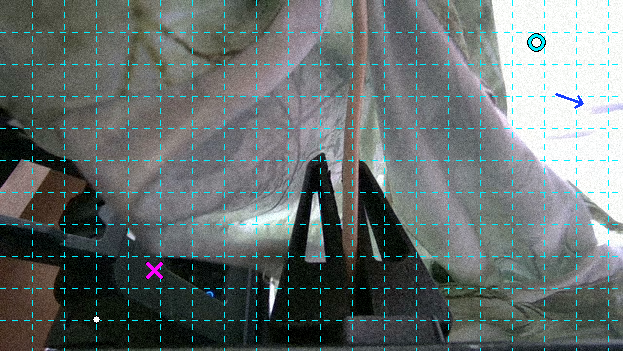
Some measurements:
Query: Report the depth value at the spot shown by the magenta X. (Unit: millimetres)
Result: Approx. 283 mm
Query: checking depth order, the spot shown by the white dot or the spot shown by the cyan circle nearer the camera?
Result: The spot shown by the white dot
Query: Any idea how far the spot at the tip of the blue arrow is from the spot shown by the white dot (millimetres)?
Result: Approx. 564 mm
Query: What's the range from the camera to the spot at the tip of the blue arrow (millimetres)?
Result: Approx. 368 mm
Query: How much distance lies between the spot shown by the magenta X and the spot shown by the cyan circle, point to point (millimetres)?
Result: Approx. 558 mm
